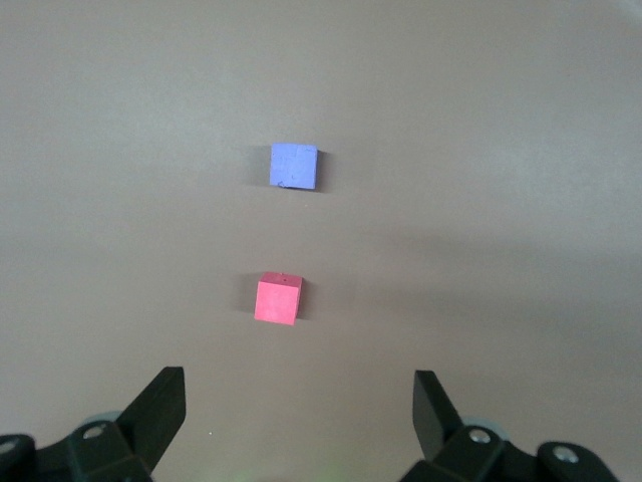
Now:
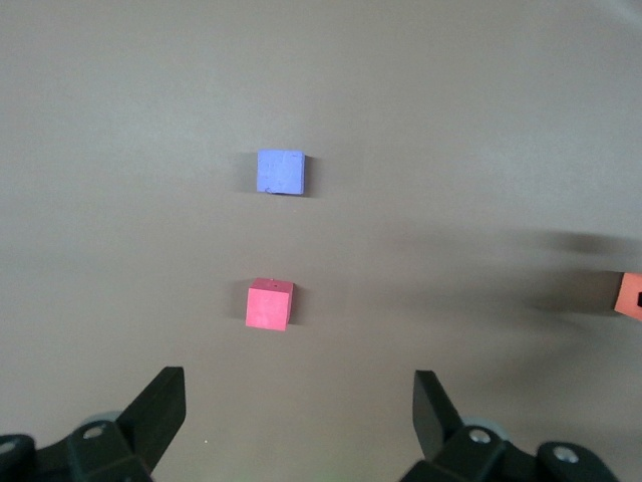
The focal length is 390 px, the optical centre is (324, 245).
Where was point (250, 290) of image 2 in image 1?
[259, 284]
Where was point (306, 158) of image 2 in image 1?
[319, 153]
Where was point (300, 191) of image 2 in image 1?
[312, 186]
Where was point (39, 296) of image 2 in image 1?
[47, 284]
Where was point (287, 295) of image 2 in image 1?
[296, 290]
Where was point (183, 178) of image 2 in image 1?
[194, 169]
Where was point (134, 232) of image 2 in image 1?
[144, 222]
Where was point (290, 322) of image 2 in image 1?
[298, 317]
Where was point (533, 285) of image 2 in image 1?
[541, 286]
